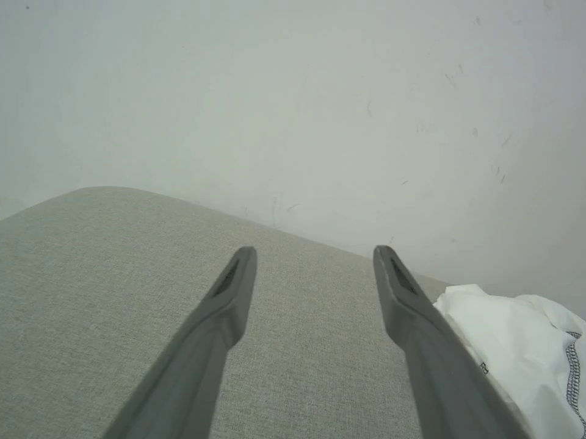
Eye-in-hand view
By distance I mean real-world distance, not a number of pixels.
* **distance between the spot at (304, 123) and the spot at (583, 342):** 0.490 metres
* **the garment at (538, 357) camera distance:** 0.213 metres
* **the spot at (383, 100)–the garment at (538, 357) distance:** 0.443 metres
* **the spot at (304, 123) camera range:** 0.556 metres
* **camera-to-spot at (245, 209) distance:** 0.650 metres
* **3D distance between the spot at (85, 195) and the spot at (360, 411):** 0.462 metres
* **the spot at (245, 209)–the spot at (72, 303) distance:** 0.398 metres
